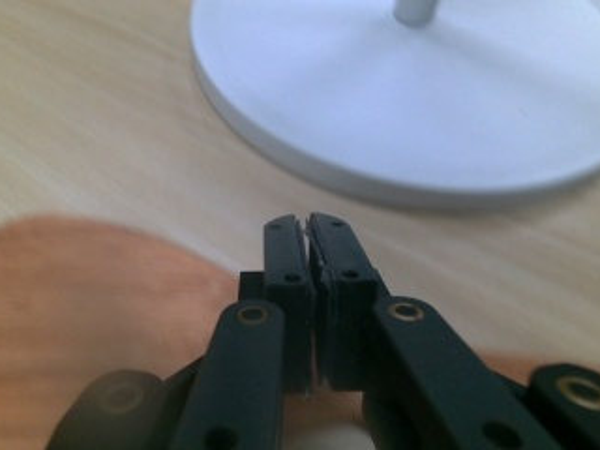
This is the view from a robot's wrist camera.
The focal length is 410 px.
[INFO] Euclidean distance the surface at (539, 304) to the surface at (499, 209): 3.6 centimetres
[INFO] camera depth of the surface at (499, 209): 15.1 centimetres
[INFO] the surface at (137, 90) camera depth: 17.4 centimetres
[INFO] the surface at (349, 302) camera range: 7.5 centimetres
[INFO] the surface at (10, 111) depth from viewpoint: 16.3 centimetres
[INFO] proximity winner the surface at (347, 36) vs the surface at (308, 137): The surface at (308, 137)
